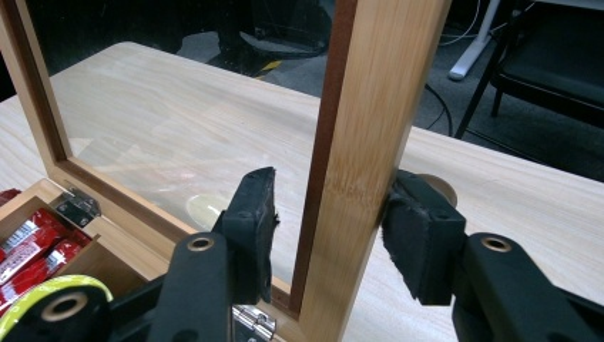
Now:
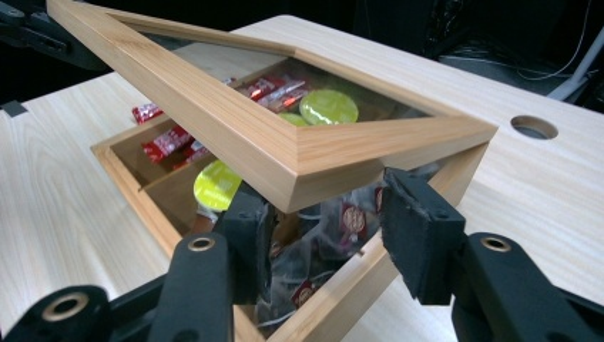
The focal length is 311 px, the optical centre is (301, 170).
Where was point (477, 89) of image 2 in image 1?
hidden
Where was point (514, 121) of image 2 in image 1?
hidden
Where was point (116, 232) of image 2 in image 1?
out of view
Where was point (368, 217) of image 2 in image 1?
out of view
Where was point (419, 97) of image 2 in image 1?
hidden
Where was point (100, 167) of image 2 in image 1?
out of view
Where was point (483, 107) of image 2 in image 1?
hidden
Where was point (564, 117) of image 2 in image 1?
[463, 168]
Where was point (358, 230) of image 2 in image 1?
out of view
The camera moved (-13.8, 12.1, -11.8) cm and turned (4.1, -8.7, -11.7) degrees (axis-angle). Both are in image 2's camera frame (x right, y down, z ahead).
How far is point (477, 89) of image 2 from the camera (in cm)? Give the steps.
Match in image 1: hidden, so can't triangulate
Depth ≈ 44.2 cm
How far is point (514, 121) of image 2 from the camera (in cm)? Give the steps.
Match in image 1: hidden, so can't triangulate
Depth ≈ 39.0 cm
